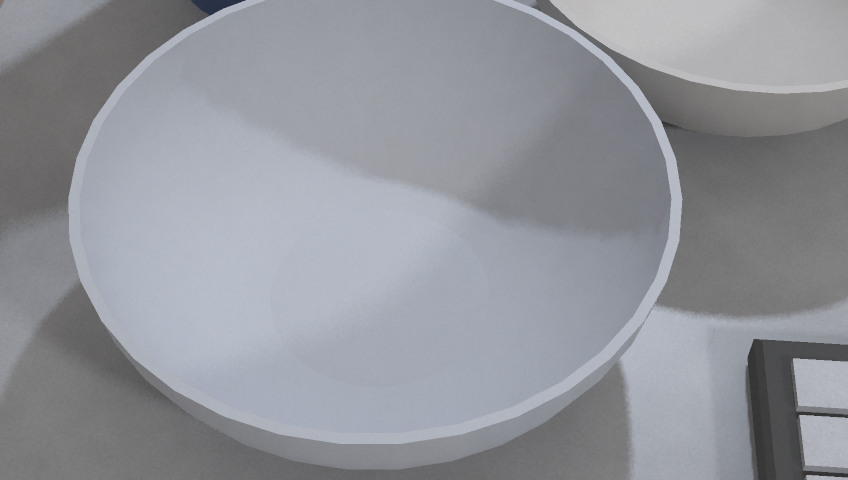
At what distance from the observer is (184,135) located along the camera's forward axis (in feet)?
1.408

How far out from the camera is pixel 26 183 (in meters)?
0.459

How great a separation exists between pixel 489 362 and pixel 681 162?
0.109 meters

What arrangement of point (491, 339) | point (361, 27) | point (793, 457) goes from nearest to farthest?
point (793, 457) → point (491, 339) → point (361, 27)

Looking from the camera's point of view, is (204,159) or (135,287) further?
(204,159)

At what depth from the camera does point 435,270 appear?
17.01 inches

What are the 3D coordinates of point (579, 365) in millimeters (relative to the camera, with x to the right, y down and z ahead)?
(43, 35, 383)

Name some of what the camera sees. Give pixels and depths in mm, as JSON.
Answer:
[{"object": "bowl", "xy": [375, 224], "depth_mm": 444}]

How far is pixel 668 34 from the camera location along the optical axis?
500mm

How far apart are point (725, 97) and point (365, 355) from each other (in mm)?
133

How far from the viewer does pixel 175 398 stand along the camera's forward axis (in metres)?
0.346

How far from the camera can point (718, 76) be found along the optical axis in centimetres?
48.7

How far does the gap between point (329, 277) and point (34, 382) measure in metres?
0.094

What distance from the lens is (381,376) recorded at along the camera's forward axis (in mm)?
407

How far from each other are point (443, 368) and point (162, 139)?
0.366 ft

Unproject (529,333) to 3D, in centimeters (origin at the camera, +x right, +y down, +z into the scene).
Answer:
(3.2, 2.8, 41.4)

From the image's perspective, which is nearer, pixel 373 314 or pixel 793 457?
pixel 793 457

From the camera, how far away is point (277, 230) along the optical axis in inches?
17.33
